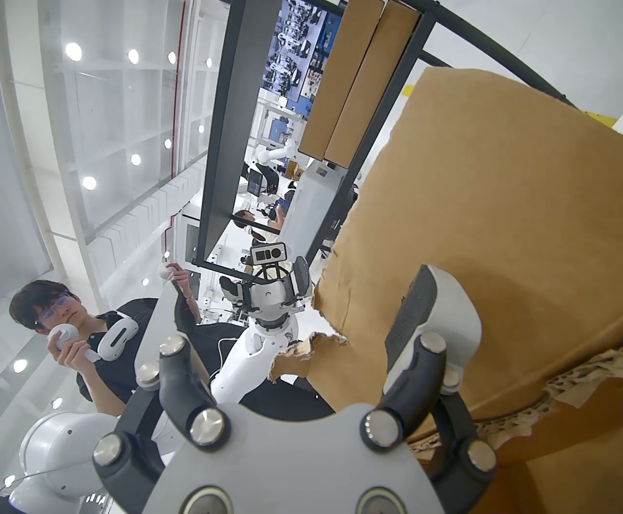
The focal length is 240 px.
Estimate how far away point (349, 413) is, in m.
0.061
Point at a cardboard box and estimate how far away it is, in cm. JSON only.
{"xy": [396, 24], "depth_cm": 38.1}
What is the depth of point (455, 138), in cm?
12.0
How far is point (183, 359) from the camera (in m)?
0.075
